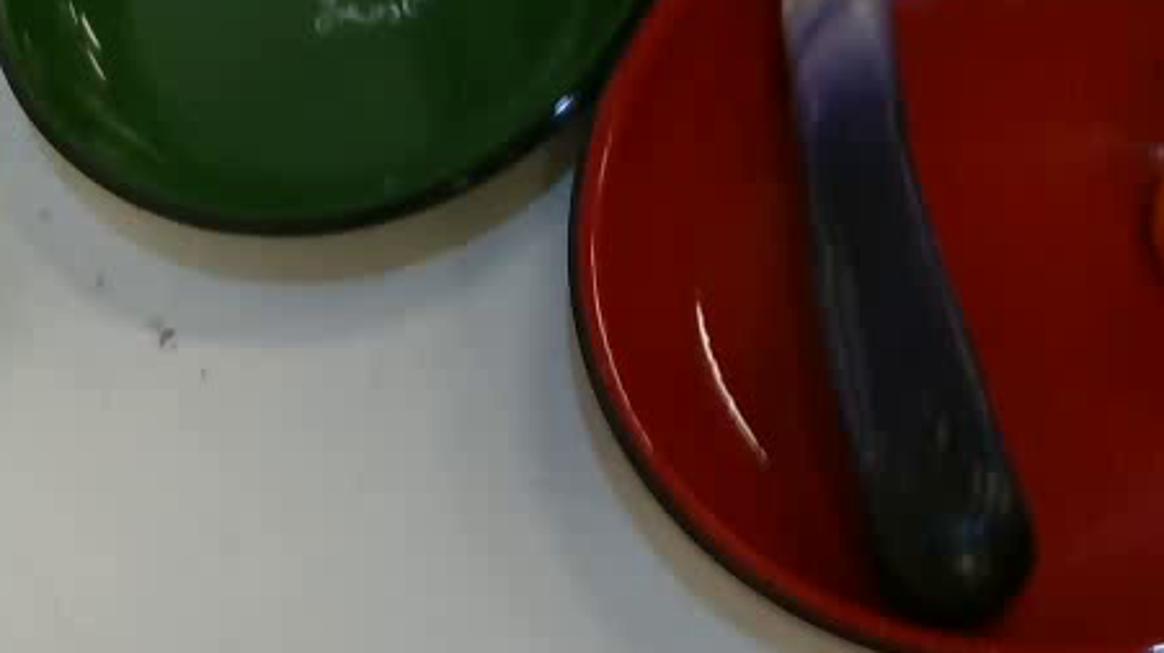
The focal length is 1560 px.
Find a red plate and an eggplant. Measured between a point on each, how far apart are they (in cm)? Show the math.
Red plate: pixel (674, 424), depth ~ 42.2 cm
Eggplant: pixel (907, 372), depth ~ 39.2 cm
Gap in the image plane ~ 5.8 cm
Depth gap = 42.2 - 39.2 = 3.0 cm
Total distance = sqrt(gap in the image plane**2 + depth gap**2) = sqrt(5.8**2 + 3.0**2) = 6.5 cm
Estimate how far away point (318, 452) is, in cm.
46.6
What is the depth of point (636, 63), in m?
0.438
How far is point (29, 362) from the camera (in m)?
0.491
